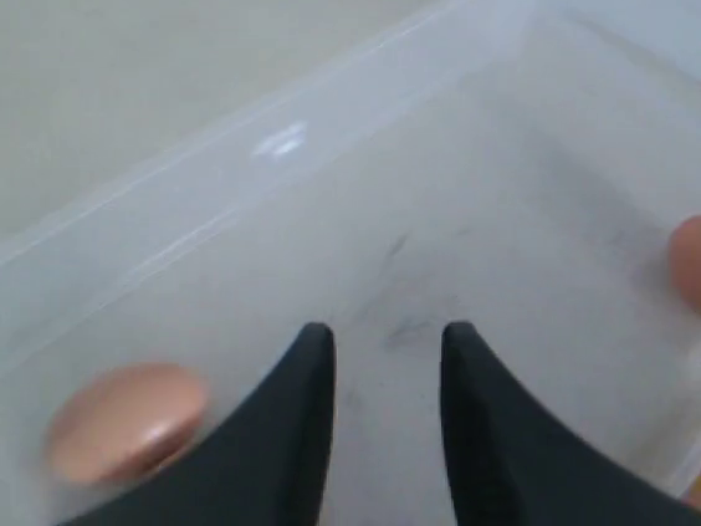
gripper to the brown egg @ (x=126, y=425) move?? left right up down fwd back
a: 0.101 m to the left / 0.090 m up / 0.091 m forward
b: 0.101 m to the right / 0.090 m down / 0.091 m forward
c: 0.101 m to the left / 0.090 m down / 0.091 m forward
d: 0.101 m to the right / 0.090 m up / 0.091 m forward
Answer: c
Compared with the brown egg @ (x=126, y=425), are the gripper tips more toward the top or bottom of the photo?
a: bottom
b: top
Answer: b
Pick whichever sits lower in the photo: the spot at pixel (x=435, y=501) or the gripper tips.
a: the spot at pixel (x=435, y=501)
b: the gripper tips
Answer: a
